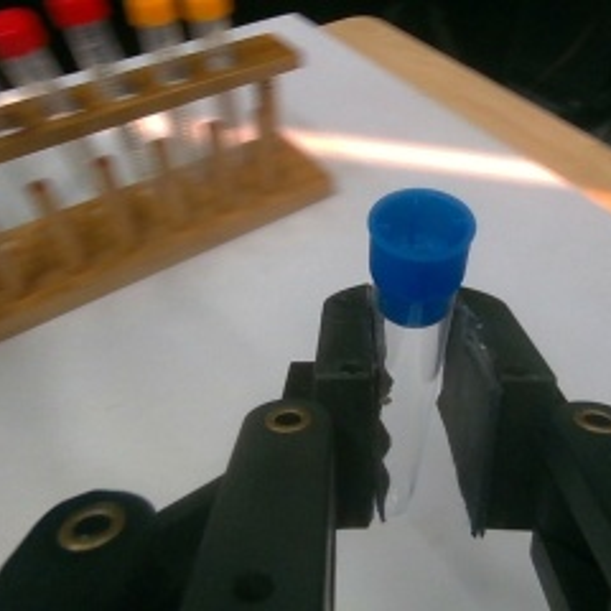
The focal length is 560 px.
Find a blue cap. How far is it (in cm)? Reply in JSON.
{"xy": [421, 222], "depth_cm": 6.9}
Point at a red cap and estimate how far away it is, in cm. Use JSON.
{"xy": [8, 31], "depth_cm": 23.5}
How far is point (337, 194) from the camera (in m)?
0.375
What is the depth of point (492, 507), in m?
0.079
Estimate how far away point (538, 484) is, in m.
0.076
